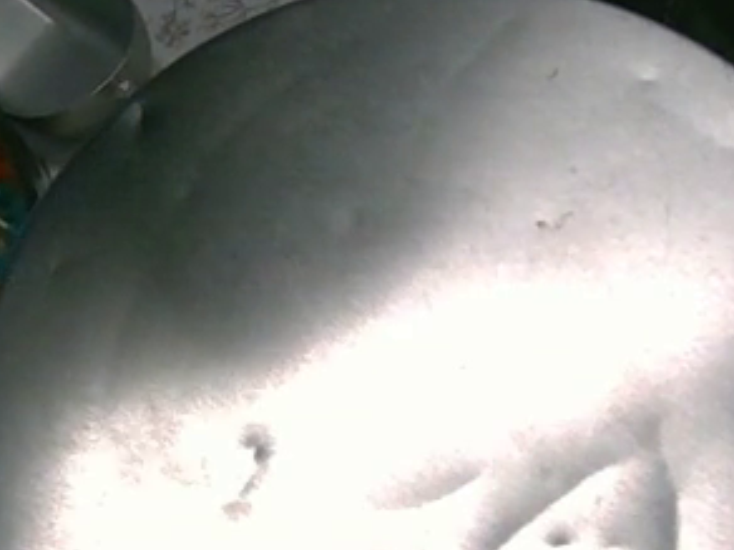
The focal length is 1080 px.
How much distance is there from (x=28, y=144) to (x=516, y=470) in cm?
47.4

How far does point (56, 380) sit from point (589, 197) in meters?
0.048

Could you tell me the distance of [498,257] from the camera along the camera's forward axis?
0.309 feet

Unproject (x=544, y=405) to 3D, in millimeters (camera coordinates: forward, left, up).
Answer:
(88, -15, -11)

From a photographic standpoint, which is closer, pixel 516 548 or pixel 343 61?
pixel 516 548

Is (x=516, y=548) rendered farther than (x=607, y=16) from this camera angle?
No

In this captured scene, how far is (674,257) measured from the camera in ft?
0.306

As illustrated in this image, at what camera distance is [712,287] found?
0.092 m

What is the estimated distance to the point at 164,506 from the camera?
3.43 inches

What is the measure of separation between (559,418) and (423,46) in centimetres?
3.9

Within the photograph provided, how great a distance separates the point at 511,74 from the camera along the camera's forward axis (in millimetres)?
102

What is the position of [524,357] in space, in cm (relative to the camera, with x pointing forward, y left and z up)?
(9.0, -1.3, -0.7)

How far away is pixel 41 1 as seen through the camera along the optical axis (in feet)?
1.858

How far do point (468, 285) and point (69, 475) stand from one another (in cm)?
3.6

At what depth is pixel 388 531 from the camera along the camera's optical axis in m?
0.085

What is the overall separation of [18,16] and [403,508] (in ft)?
1.737

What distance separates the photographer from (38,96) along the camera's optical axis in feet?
1.783

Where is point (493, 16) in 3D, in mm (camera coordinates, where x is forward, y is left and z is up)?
(105, -12, 25)

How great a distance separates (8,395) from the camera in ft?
0.303
